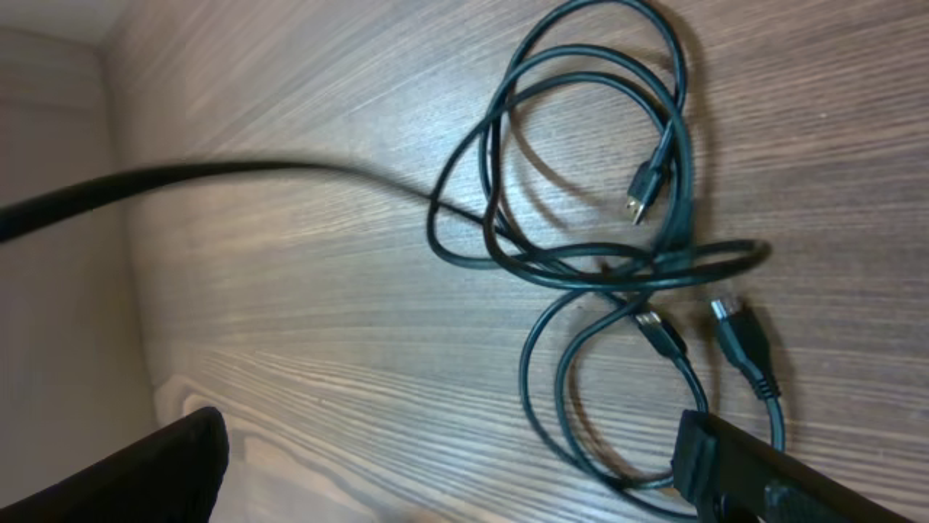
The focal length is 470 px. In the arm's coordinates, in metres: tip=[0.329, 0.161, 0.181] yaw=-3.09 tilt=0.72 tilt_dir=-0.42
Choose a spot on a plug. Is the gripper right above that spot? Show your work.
Plug: pixel (741, 334)
Spot straight below the gripper: (686, 292)
Offset right in the image ~ 0.027 m
Offset up in the image ~ -0.016 m
Image right, in the arm's axes = (cos(yaw), sin(yaw)) = (cos(-3.09), sin(-3.09)) = (-0.999, -0.052)
Image up, in the arm's axes = (-sin(yaw), cos(yaw)) = (0.052, -0.999)
Move = offset right * image right + offset up * image up = 0.027 * (-0.999, -0.052) + (-0.016) * (0.052, -0.999) = (-0.028, 0.015) m
New position = tip + move = (0.329, 0.161) + (-0.028, 0.015) = (0.301, 0.176) m
Distance to move = sqrt((-0.028)**2 + 0.015**2) = 0.032 m
Lined up (within 0.02 m)? 0.032 >= 0.02, so no
